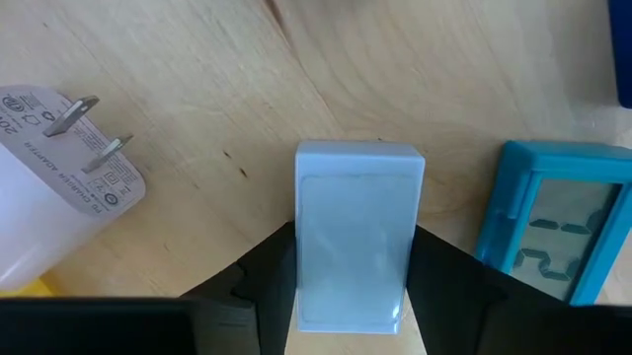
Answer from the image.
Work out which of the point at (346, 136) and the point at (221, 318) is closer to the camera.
the point at (221, 318)
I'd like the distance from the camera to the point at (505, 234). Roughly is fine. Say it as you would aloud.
eighty-seven millimetres
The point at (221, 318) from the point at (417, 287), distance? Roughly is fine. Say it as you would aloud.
sixty-two millimetres
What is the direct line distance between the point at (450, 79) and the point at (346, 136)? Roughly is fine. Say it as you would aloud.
thirty-one millimetres
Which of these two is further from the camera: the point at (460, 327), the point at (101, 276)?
the point at (101, 276)
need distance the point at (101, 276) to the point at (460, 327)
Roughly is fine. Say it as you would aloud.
one hundred twelve millimetres
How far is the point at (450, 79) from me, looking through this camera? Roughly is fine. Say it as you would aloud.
eighty-four millimetres
